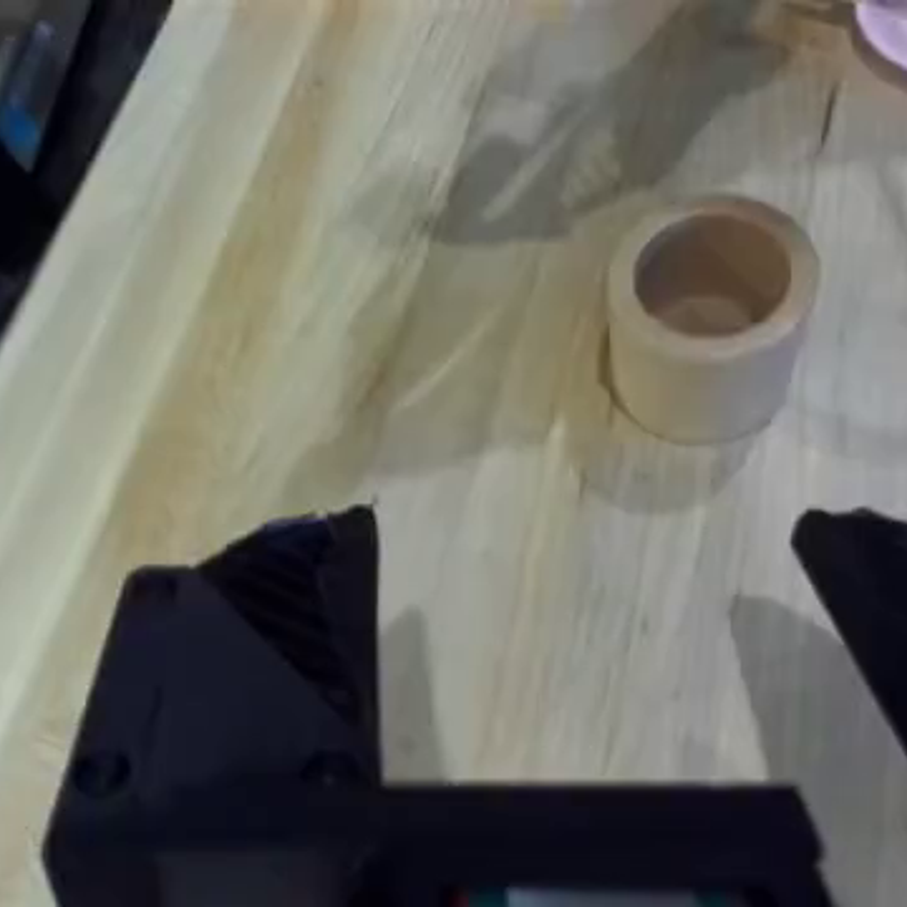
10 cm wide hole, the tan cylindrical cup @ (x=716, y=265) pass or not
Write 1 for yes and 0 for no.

1

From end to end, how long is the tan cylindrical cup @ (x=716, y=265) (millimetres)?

approximately 77 mm

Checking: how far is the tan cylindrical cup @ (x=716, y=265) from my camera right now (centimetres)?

approximately 29.3 cm

